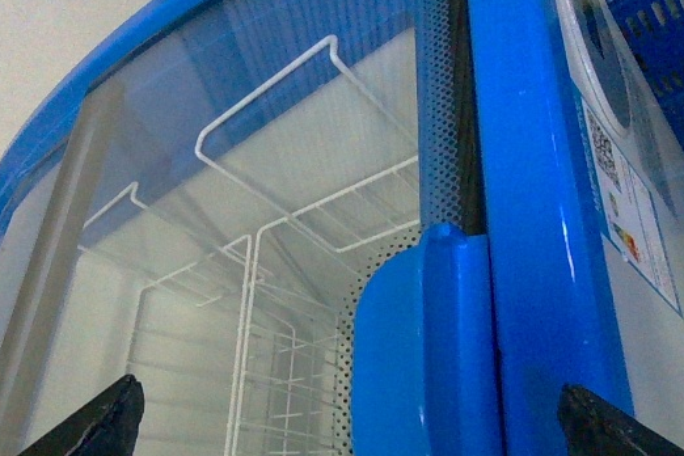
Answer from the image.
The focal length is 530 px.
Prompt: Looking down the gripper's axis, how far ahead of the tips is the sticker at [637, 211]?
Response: Approx. 0.116 meters.

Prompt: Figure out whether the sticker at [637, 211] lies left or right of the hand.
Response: Right.

